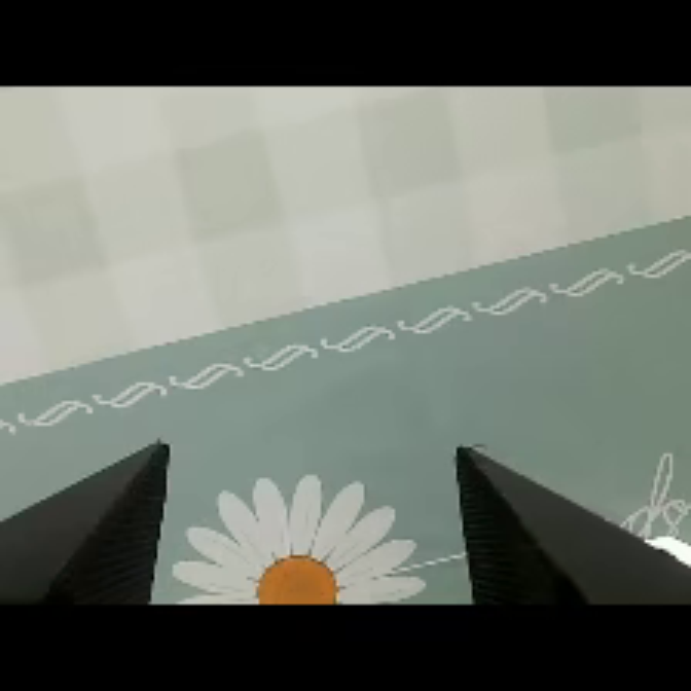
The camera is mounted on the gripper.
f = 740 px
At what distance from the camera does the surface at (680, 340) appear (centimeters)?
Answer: Looks like 34.3 centimeters.
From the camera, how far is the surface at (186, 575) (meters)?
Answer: That's 0.357 meters.
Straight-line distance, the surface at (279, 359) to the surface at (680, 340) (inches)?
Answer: It's about 7.3 inches.
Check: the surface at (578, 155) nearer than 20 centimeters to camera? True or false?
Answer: false
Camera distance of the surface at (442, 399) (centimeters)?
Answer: 34.4 centimeters or so.
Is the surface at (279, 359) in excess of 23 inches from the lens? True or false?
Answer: false
